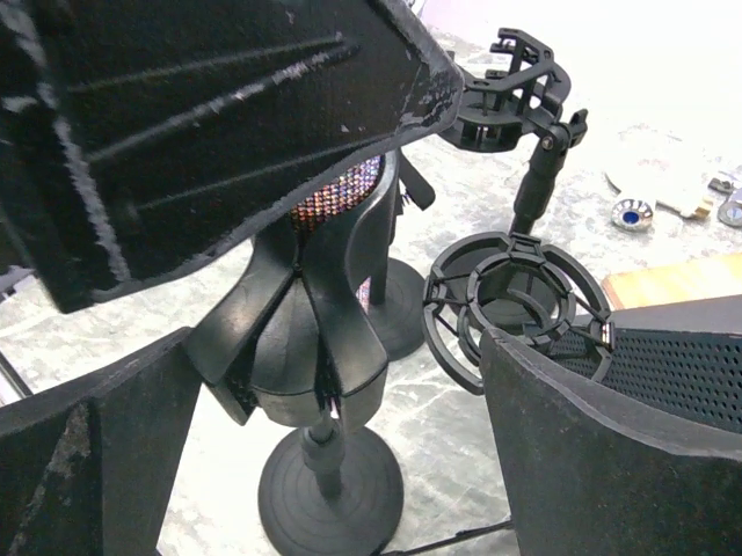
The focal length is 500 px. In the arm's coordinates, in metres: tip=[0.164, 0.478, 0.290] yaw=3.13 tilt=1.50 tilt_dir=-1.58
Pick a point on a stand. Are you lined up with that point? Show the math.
Stand: pixel (329, 497)
Going straight down, the gripper lands at: (338, 338)
Error right in the picture: about -0.026 m
Error up in the picture: about 0.014 m, ignoring height (the point only appears below the landing spot because of the viewpoint)
Picture right, in the arm's axes = (cos(yaw), sin(yaw)) = (cos(3.13), sin(3.13)) = (-1.000, 0.012)
Picture up, in the arm's axes = (-sin(yaw), cos(yaw)) = (-0.012, -1.000)
Move = error right * picture right + error up * picture up = -0.026 * (-1.000, 0.012) + 0.014 * (-0.012, -1.000) = (0.026, -0.014) m
Goal = tip + move = (0.164, 0.478) + (0.026, -0.014) = (0.190, 0.464) m
Length of the move = sqrt(0.026^2 + (-0.014)^2) = 0.030 m
Lined up (within 0.02 m)? 0.030 >= 0.02, so no
